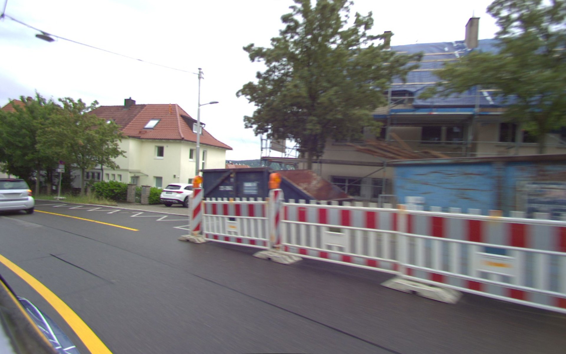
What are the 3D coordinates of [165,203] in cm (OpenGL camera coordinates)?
(-785, -188, -2047)

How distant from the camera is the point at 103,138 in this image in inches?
778

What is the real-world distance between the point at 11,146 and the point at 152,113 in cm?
1170

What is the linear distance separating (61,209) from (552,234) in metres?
18.7

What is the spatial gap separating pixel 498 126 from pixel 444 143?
2.20m

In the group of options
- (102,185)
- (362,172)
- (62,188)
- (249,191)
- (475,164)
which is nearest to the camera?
(475,164)

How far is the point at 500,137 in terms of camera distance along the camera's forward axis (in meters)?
12.4

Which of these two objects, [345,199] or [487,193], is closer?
[487,193]

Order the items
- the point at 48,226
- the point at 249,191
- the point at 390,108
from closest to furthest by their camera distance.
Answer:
the point at 249,191 < the point at 48,226 < the point at 390,108

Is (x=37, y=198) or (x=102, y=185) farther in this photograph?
(x=102, y=185)

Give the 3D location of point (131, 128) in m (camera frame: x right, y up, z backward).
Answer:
(-14.58, 4.59, -29.14)

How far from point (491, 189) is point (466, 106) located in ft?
35.2

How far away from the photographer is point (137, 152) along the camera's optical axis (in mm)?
26701

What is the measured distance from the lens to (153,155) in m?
26.8

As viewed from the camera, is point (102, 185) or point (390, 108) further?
point (102, 185)

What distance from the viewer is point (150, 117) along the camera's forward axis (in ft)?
98.2

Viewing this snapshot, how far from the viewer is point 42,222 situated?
1013cm

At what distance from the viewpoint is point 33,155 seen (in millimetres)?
23429

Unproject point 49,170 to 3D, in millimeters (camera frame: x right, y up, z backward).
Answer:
(-20634, 513, -26434)

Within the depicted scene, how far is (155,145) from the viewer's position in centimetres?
2675

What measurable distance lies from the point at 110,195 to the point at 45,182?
405 inches

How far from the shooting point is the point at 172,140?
2573 centimetres

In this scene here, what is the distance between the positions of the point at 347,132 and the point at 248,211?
6560 millimetres
